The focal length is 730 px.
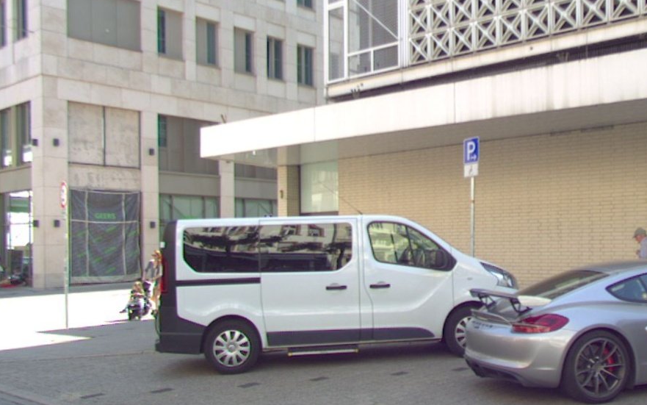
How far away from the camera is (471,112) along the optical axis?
1336cm

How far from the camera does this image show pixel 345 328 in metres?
9.34

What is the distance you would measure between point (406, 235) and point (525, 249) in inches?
206

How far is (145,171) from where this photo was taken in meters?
35.7

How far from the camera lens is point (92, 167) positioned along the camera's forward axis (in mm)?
34456

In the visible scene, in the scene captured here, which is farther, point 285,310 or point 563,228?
point 563,228

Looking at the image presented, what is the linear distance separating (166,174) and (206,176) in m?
2.21

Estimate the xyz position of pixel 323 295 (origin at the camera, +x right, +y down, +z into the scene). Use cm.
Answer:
(3, 114, 935)

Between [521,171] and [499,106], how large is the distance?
3102 mm

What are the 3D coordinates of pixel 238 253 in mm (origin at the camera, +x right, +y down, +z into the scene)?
(-1028, 630, 9475)

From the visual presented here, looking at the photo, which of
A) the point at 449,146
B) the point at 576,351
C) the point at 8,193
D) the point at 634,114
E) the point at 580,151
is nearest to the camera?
the point at 576,351

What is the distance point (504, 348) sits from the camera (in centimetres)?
664

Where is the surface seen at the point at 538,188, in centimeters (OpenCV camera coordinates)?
(461, -30, 1525)

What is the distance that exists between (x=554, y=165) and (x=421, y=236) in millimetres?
6735

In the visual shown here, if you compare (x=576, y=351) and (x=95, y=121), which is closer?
(x=576, y=351)

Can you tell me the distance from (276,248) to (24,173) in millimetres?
27607

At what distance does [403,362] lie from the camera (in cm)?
955

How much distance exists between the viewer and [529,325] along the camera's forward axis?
6728 mm

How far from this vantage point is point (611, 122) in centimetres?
1393

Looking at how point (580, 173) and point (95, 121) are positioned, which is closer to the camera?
point (580, 173)

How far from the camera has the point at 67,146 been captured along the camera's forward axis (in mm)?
33777

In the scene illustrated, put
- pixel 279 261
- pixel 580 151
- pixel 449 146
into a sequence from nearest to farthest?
pixel 279 261
pixel 580 151
pixel 449 146

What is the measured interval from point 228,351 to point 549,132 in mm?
8768
